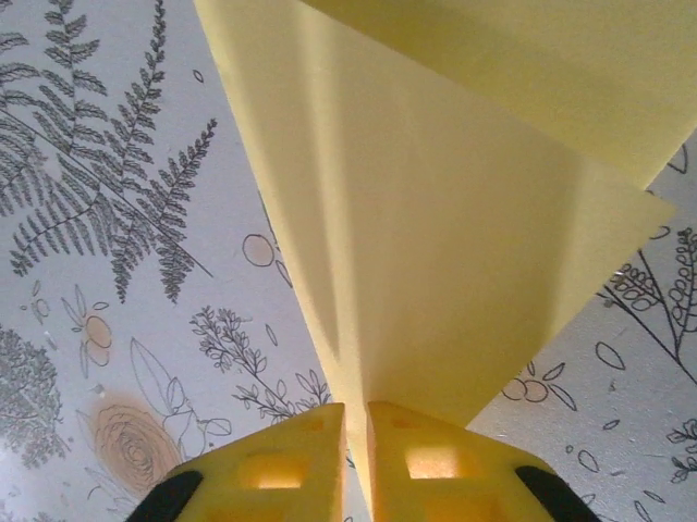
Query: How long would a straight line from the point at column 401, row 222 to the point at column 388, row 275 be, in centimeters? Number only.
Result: 1.1
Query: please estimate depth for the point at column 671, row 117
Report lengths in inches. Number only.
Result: 2.5
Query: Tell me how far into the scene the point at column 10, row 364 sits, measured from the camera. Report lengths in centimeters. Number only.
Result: 15.2
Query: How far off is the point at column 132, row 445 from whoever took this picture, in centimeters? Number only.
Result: 13.9
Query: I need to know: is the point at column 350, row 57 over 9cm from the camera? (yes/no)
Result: no
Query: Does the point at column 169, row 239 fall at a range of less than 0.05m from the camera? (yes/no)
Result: no
